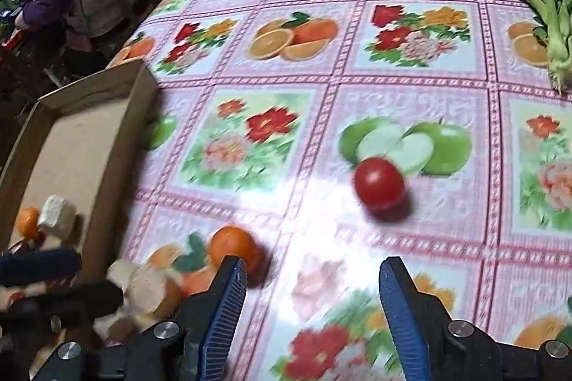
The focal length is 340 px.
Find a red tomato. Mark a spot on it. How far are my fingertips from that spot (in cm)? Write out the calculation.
Where the fingertips would meet: pixel (313, 270), depth ≈ 12.9 cm
Red tomato: pixel (379, 186), depth ≈ 18.2 cm
Ahead = object depth - fingertip depth = 18.2 - 12.9 = 5.3 cm
Right of the fingertips ≈ 3.6 cm
Down from the fingertips ≈ -3.1 cm
Straight-line distance = √(ahead² + right² + down²) = √(5.3² + 3.6² + (-3.1)²) = 7.1 cm
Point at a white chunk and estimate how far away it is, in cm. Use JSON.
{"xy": [58, 214], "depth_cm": 23.9}
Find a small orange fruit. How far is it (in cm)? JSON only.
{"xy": [232, 241], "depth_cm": 18.9}
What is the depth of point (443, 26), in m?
0.264
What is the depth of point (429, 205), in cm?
19.1
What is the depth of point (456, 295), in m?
0.161
